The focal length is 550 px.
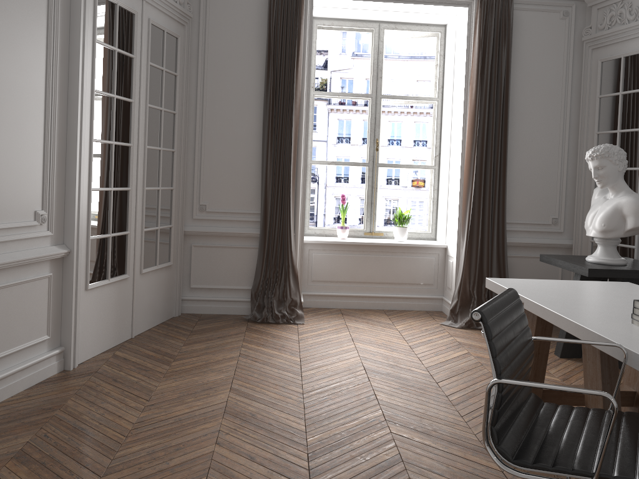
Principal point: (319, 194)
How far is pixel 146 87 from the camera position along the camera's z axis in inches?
172

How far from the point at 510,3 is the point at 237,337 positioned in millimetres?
3908

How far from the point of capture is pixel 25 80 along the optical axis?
3.17 metres

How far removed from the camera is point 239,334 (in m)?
4.54

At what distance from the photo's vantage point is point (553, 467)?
5.09ft

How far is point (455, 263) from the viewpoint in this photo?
5351 millimetres

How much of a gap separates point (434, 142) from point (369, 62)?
3.12m

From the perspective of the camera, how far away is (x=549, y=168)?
17.6 ft

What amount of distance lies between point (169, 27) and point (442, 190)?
314 centimetres

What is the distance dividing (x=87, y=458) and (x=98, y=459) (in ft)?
0.16

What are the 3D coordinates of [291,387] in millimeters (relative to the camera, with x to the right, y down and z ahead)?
(-173, 1201, 3444)

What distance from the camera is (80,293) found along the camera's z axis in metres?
3.67

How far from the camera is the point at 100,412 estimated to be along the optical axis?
297cm

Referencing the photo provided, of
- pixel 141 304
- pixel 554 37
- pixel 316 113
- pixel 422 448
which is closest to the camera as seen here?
pixel 422 448

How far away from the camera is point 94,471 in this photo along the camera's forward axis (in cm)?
239

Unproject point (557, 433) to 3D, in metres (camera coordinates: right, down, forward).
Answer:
(0.76, 0.77, 1.77)

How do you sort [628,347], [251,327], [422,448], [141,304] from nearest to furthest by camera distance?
[628,347] → [422,448] → [141,304] → [251,327]

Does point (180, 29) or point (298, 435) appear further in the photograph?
point (180, 29)

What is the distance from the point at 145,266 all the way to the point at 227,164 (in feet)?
4.04

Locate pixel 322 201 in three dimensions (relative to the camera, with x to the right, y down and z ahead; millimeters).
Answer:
(45, 112, 8780)

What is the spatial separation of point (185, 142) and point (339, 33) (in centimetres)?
451

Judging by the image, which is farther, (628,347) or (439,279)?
(439,279)

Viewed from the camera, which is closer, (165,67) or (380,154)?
(165,67)
